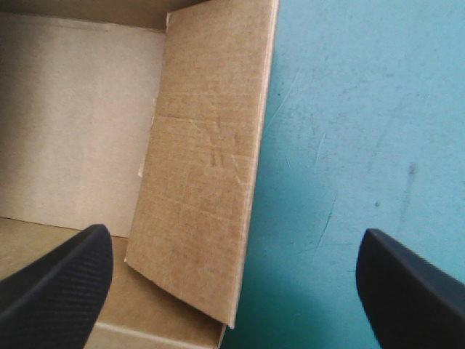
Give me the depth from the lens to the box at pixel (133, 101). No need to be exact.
30 cm

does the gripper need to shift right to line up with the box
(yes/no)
no

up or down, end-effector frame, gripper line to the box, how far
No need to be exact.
up 1 cm

